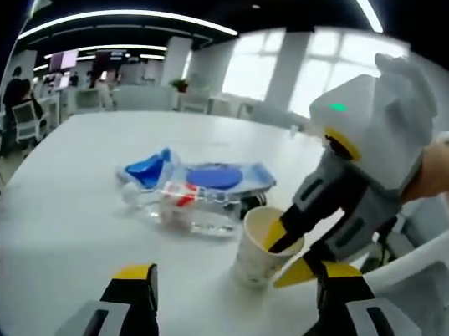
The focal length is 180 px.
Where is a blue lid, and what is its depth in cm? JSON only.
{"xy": [219, 178], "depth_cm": 33.9}
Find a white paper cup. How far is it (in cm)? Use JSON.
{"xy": [257, 266], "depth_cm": 16.8}
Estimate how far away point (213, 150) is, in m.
0.563
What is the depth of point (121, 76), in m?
1.811
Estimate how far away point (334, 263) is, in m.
0.099
